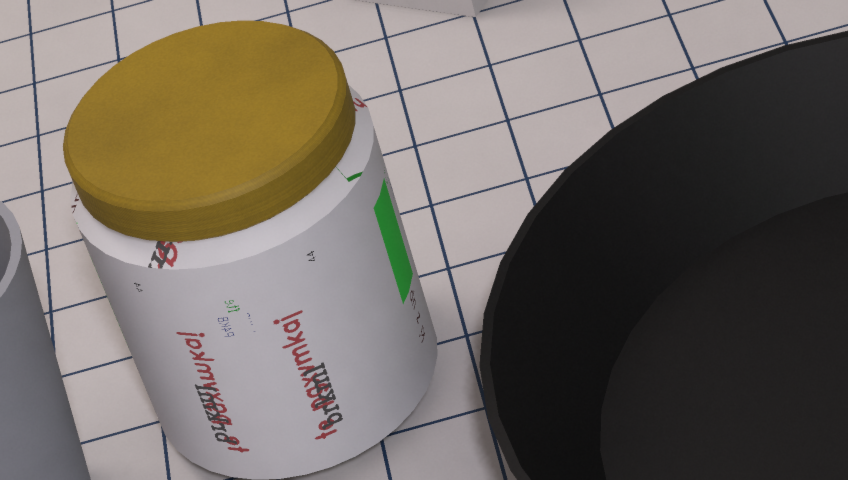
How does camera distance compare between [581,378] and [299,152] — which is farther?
[581,378]

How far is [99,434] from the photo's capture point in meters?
0.744

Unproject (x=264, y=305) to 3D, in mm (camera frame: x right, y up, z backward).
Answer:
(-44, -18, -660)

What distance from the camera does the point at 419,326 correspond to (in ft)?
2.331

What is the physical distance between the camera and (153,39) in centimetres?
89.6

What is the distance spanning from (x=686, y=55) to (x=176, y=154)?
23.1cm

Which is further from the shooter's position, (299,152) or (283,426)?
(283,426)

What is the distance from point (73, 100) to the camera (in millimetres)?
878

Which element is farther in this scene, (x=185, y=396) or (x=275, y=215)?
(x=185, y=396)

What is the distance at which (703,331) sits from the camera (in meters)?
0.715

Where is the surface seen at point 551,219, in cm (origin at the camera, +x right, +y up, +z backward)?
(3.8, 0.6, -71.0)

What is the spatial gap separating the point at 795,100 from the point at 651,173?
0.052m

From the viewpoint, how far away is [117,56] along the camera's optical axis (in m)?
0.893

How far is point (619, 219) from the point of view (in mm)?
725

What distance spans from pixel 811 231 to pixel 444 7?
0.189 meters

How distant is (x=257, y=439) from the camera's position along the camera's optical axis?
694 mm

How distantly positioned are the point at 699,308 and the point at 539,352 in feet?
0.201
